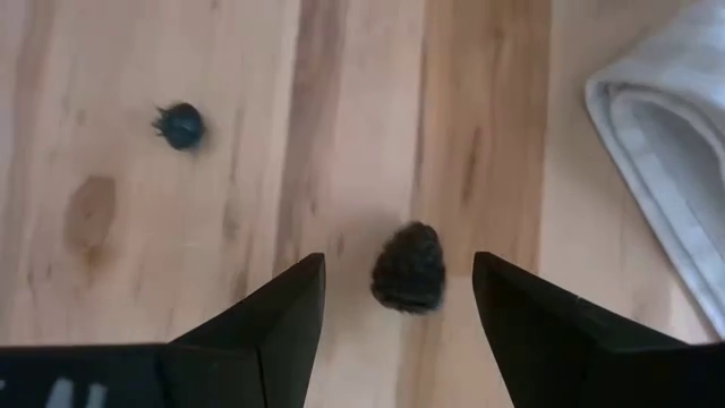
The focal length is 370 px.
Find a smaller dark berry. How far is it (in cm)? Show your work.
Position in the image: (181, 125)
Endpoints: (157, 133), (203, 121)
Apparent span = √((203 - 157)² + (133 - 121)²) = 48 px
True span ≈ 1.6 cm
Distance = focal length · true span / apparent span = 370 · 1.6 / 48 = 12.3 cm
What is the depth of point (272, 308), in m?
0.071
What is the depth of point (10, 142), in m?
0.129
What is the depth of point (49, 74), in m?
0.130
